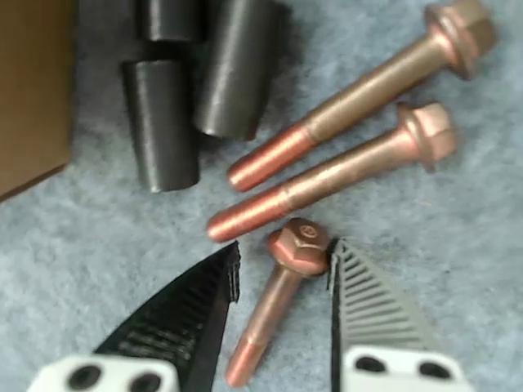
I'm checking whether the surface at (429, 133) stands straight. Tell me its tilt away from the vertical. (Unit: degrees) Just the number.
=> 80
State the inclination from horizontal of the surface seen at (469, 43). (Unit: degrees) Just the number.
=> 12
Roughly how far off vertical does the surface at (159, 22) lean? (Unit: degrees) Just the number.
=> 83
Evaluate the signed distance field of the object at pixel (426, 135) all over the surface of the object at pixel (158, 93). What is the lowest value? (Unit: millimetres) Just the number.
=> 14
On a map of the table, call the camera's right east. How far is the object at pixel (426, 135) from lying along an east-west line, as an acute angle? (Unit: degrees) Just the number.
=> 34
